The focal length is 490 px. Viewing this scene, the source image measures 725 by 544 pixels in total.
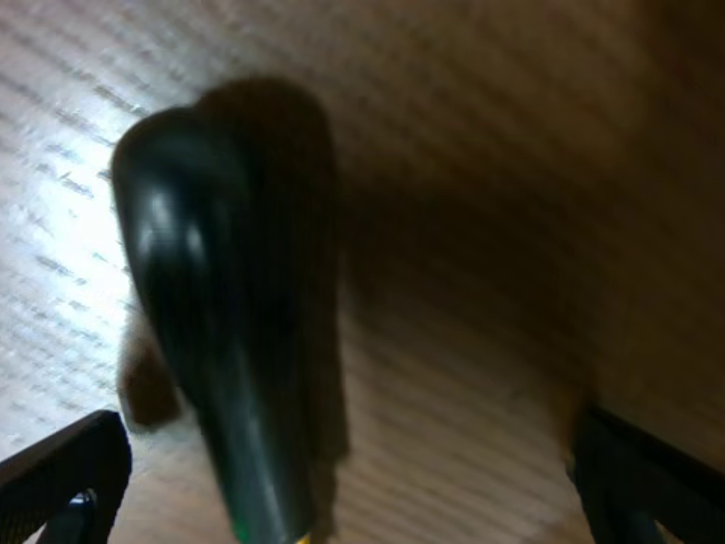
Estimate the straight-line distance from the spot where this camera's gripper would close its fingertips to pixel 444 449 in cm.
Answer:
2.2

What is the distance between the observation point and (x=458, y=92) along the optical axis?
0.231 ft

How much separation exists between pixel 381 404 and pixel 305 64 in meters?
0.06

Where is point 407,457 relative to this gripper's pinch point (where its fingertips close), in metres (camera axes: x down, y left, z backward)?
(0.004, -0.013, -0.007)

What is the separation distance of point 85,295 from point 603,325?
0.302 ft

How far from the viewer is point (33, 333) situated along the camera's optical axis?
0.09 m

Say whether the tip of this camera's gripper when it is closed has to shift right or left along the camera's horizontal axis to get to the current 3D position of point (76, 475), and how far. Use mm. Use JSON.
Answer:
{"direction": "left", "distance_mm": 42}

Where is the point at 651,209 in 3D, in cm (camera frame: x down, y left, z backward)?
(-1.0, -4.5, -7.8)

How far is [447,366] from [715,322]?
4.6 cm

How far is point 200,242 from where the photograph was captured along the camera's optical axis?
60mm

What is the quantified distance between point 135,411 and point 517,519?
8.6cm

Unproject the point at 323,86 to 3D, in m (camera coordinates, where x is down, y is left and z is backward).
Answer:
(-0.027, 0.006, -0.070)

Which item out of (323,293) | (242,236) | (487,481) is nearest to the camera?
(242,236)

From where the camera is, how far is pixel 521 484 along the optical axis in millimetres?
105

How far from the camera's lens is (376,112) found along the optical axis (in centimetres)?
7.2

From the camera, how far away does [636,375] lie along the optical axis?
0.09 meters

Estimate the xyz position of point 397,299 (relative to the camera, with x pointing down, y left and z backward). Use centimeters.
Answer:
(0.5, -0.6, -8.5)

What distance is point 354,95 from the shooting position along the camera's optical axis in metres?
0.07

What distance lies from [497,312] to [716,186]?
3.8 cm

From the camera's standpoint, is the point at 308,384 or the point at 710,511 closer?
the point at 710,511

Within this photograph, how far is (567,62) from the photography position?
0.07 meters

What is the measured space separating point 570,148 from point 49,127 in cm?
7.9

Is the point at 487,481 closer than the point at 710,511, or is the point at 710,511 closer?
the point at 710,511

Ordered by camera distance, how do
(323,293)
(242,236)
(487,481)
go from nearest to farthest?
(242,236) < (323,293) < (487,481)

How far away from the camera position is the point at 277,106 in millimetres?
71
